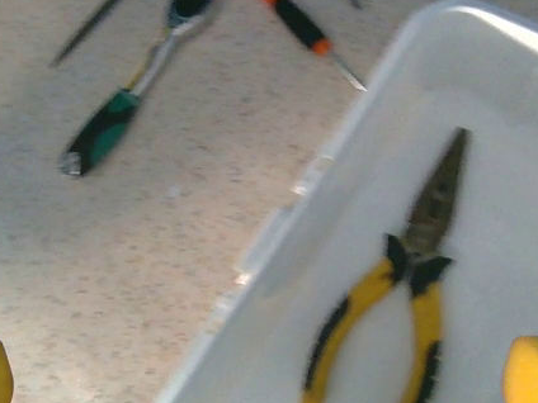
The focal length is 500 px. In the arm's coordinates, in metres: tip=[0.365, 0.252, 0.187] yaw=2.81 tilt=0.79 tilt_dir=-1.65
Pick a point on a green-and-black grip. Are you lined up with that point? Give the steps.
Green-and-black grip: at (107, 124)
Where the gripper would land if lowered vertically: (333, 343)
Error right in the image ≈ -0.132 m
Error up in the image ≈ 0.128 m
Image right, in the arm's axes = (cos(yaw), sin(yaw)) = (cos(2.81), sin(2.81)) = (-0.946, 0.326)
Image up, in the arm's axes = (-sin(yaw), cos(yaw)) = (-0.326, -0.946)
Move = error right · image right + error up · image up = -0.132 · (-0.946, 0.326) + 0.128 · (-0.326, -0.946) = (0.083, -0.164) m
New position = tip + move = (0.365, 0.252) + (0.083, -0.164) = (0.448, 0.088) m
Length of the move = √(0.083² + (-0.164)²) = 0.184 m
Lined up (within 0.02 m)? 0.184 ≥ 0.02, so no
